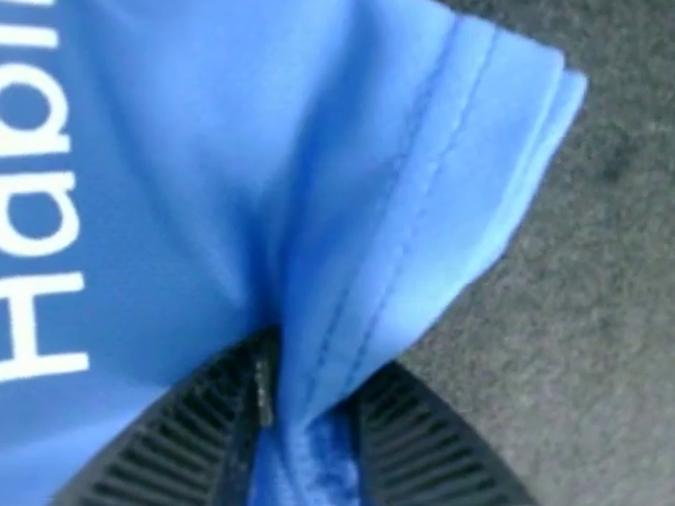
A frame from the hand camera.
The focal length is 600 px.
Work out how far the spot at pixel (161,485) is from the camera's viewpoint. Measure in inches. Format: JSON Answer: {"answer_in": 3.5}
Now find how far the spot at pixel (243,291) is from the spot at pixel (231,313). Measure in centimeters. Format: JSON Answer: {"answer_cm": 0.5}
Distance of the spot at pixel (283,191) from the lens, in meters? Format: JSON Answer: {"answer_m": 0.112}
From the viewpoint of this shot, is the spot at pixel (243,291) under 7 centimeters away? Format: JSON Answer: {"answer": false}
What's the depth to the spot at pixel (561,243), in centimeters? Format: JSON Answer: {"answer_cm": 11.9}
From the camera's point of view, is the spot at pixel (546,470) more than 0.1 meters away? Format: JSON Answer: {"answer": true}
